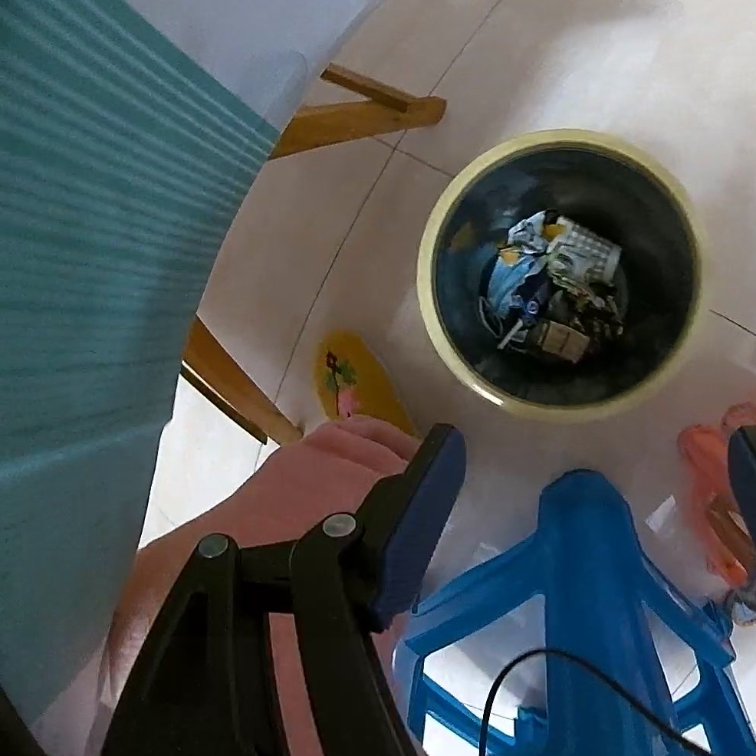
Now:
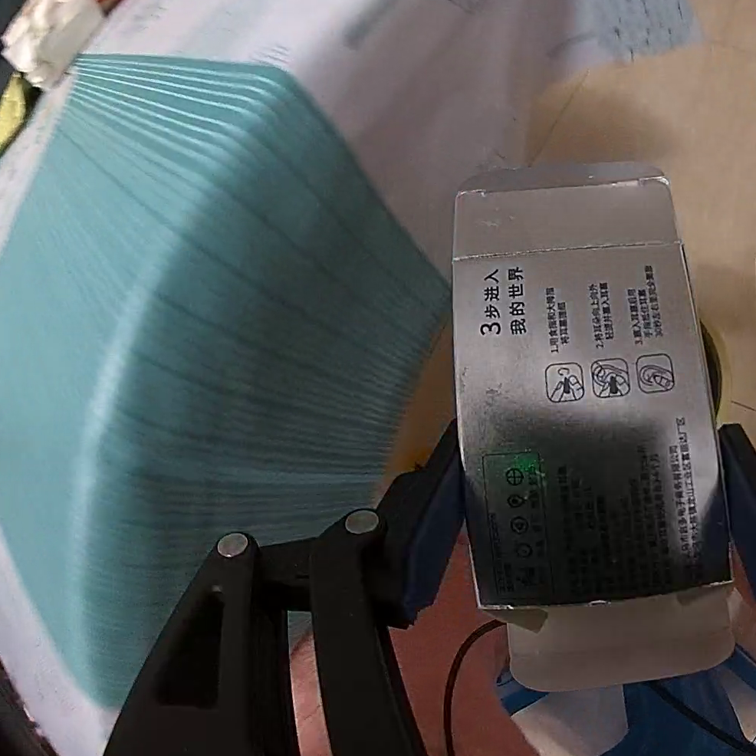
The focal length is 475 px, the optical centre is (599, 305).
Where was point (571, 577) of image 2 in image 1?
moved
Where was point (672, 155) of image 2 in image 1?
[662, 12]
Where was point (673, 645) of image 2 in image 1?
moved
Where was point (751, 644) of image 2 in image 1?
[689, 580]
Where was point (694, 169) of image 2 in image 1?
[687, 32]
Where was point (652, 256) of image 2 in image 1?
moved
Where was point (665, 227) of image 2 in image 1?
moved
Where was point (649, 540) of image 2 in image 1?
moved
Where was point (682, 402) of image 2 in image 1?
moved
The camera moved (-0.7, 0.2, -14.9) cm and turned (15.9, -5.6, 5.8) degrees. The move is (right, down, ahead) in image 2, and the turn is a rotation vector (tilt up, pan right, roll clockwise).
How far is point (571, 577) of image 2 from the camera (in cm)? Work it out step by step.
In image 1: it moved, so can't triangulate
Depth ≈ 9.4 cm
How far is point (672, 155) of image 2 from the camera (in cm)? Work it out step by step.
In image 1: (662, 12)
Lens distortion: too large to triangulate
Depth ≈ 108.5 cm
